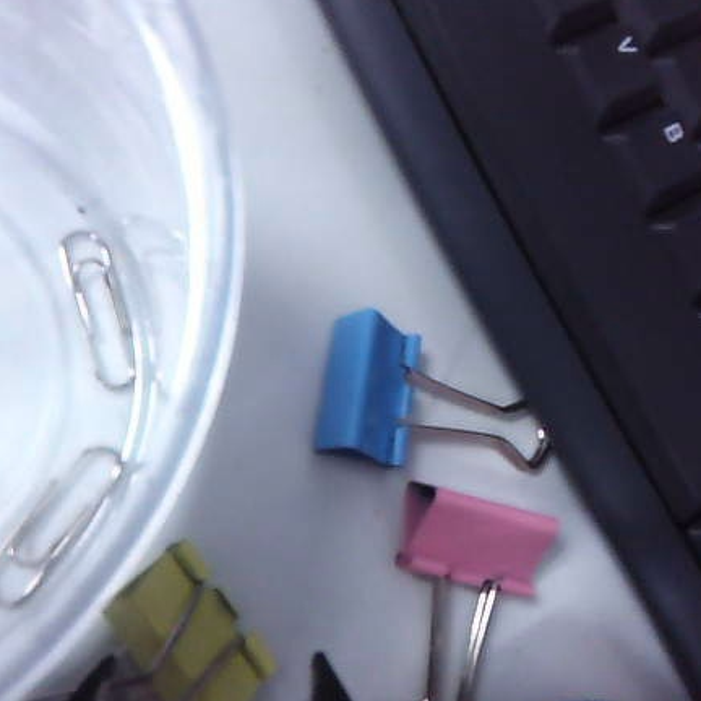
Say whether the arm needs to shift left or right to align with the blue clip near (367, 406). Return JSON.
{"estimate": "right"}
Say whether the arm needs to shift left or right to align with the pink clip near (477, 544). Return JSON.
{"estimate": "right"}
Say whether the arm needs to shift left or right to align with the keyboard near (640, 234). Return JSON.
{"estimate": "right"}
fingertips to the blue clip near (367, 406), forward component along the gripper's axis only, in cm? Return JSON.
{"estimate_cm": 4.5}
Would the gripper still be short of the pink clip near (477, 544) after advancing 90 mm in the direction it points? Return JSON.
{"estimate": false}
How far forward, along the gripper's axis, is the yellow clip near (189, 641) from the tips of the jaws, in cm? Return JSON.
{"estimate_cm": 1.2}
